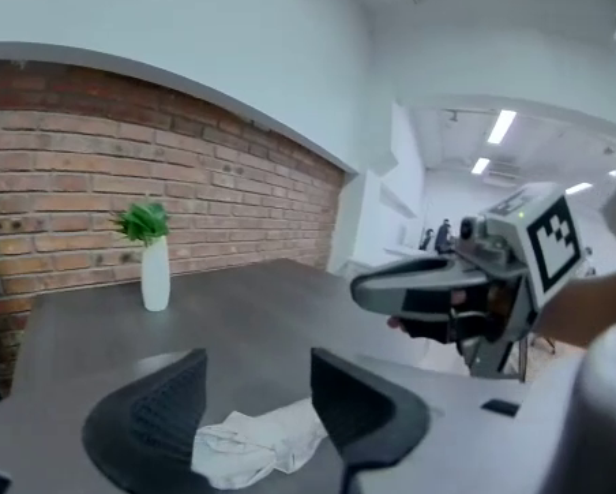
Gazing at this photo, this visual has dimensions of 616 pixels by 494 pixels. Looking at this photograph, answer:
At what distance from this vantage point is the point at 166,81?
0.423 m

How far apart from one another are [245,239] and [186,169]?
1.409 ft

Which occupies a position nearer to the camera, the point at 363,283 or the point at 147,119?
the point at 363,283

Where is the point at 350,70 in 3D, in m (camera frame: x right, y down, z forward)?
(0.372, -1.265, 1.250)

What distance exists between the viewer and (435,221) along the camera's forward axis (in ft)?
16.190

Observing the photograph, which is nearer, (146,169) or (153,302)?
(153,302)

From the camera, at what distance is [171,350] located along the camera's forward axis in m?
0.329

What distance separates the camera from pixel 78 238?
366 mm

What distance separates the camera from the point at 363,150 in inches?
63.15

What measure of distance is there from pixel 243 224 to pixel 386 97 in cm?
158.9

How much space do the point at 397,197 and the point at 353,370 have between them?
10.371ft

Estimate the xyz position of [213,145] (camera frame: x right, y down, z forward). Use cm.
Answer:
(-35.5, -40.5, 69.6)

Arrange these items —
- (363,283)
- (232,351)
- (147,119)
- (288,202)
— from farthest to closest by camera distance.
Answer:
(288,202), (147,119), (232,351), (363,283)

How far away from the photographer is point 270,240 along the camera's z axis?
3.639 feet

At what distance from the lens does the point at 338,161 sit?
4.459 ft

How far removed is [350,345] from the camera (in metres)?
0.505

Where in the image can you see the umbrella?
(255, 444)

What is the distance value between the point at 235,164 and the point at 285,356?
760 mm
